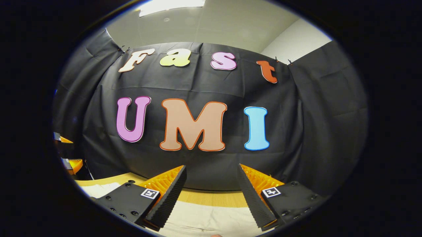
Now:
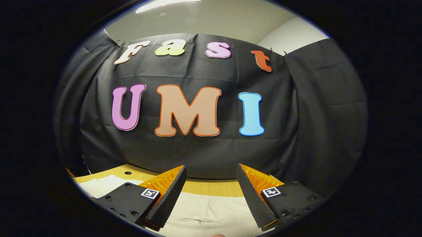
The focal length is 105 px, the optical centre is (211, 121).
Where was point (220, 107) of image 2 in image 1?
[226, 123]
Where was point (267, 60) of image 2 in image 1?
[272, 70]
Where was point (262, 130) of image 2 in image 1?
[267, 144]
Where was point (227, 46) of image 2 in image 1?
[233, 57]
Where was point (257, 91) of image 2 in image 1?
[263, 104]
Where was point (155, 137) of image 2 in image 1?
[160, 150]
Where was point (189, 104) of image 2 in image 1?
[194, 120]
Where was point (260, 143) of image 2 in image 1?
[265, 157]
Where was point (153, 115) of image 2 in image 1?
[158, 128]
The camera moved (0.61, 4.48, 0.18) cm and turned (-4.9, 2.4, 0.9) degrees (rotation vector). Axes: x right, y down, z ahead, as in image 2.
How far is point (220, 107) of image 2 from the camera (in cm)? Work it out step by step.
Match in image 1: (226, 123)
Lens distortion: small
With the camera's turn undone = (226, 123) rotated by (4.9, -2.4, -0.9) degrees = (222, 114)
Disparity in y = 114 - 107 = 7 px, too small to triangulate
Depth: about 59.3 cm
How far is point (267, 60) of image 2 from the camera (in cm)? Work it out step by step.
Match in image 1: (272, 70)
Lens distortion: too large to triangulate
Depth: about 72.7 cm
